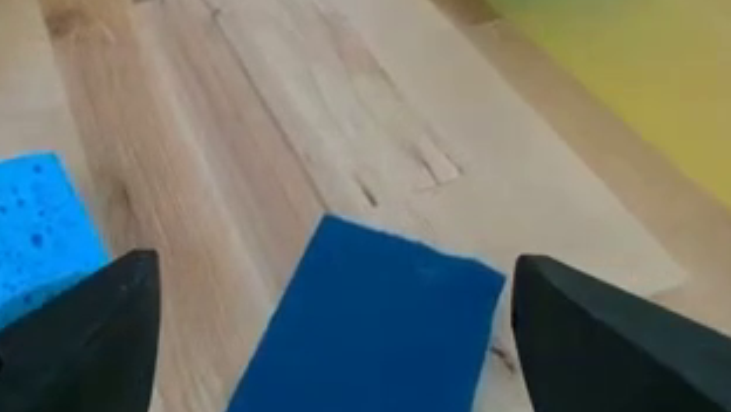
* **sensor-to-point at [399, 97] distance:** 32.3 centimetres
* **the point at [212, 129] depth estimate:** 30.6 centimetres
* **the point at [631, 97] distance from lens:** 30.5 centimetres
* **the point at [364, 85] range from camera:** 32.6 centimetres
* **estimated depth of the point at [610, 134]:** 31.2 centimetres
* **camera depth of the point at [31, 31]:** 34.4 centimetres
